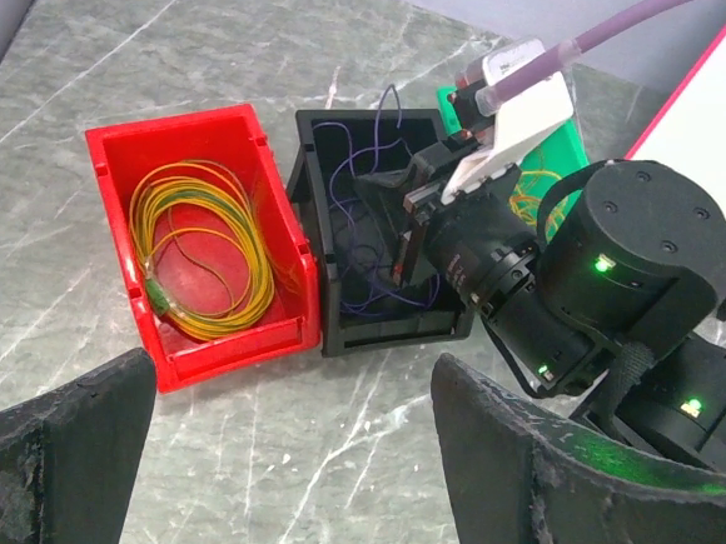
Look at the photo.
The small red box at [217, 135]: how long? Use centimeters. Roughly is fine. 18 centimeters
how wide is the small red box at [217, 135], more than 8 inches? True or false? False
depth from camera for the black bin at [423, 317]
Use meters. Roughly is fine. 0.41 meters
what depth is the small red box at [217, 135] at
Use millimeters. 404 millimeters
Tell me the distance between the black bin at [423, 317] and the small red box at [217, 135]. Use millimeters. 207 millimeters
